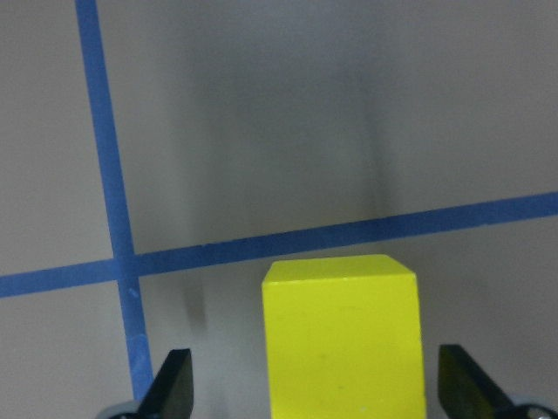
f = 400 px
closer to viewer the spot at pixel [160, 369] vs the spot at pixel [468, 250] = the spot at pixel [160, 369]
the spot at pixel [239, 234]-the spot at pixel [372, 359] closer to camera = the spot at pixel [372, 359]
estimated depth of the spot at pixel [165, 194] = 18 cm
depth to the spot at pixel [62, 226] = 19 cm
